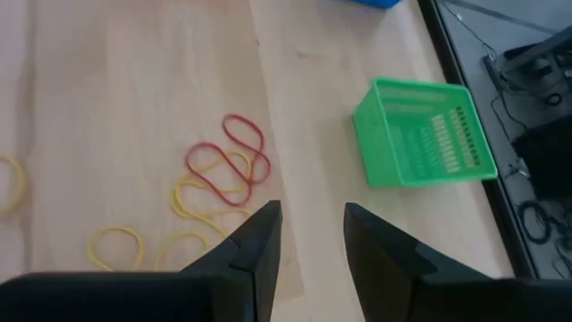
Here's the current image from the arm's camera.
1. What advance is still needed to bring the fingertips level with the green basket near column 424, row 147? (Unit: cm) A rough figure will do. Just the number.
26
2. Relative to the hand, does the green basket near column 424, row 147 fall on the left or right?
right
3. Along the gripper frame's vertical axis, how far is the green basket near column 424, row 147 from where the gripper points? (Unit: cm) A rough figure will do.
6 down
